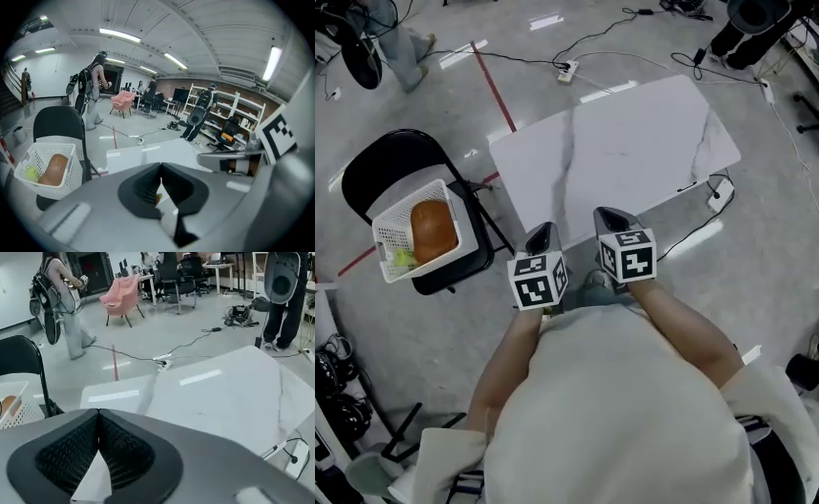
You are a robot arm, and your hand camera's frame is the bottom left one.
1. Camera distance of the point at 223,386?
Options: 1285 millimeters | 661 millimeters | 2499 millimeters
661 millimeters
2. I want to know how far the point at 153,379 is from the camera.
Options: 717 millimeters | 5087 millimeters | 2647 millimeters | 1378 millimeters
717 millimeters
3. Compute the depth of the table seen at 224,395 in camera coordinates.
Options: 622 millimeters | 418 millimeters
622 millimeters
